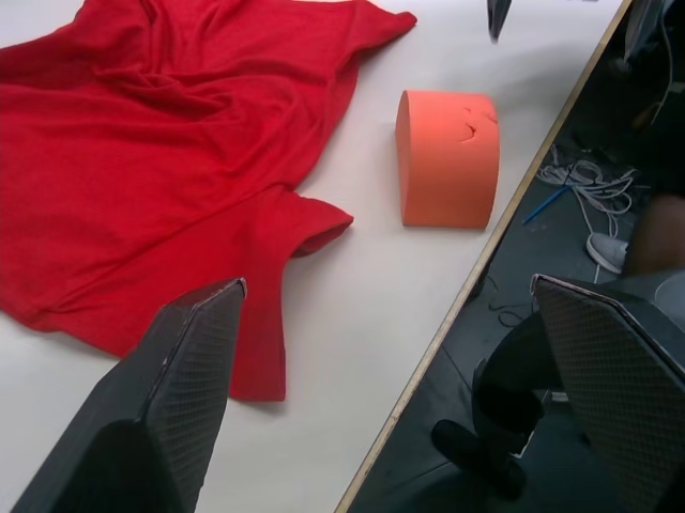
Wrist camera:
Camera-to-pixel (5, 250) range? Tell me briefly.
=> Close to 9.3 inches.
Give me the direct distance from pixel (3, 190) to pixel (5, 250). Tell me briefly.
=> Roughly 2.2 inches in a straight line.
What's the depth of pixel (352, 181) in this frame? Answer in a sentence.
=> The depth is 10.6 inches.
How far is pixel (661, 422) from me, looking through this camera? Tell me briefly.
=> Around 2.4 inches.
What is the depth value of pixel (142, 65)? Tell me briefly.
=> About 13.6 inches from the camera.
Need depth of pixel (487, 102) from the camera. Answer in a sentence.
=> The depth is 9.6 inches.
